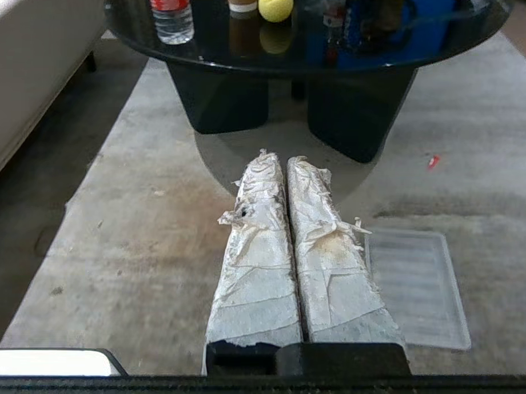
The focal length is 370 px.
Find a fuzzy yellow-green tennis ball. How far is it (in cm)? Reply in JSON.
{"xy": [271, 4], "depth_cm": 68.2}
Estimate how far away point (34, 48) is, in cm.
100.1
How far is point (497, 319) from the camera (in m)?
0.726
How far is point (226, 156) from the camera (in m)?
1.106
